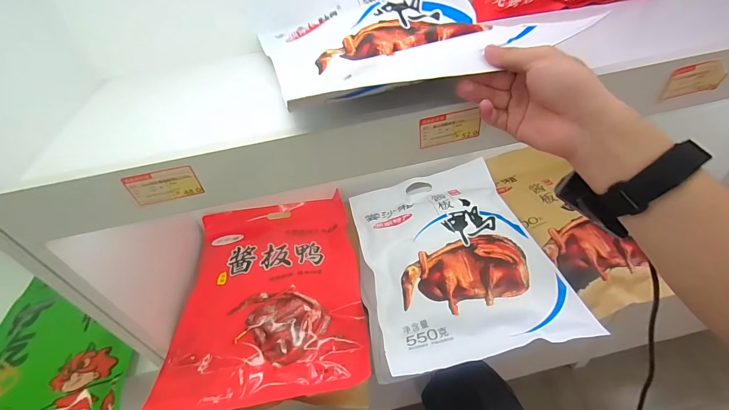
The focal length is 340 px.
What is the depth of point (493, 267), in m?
0.621
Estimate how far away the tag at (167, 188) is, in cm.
36.7
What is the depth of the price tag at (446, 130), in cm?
38.0
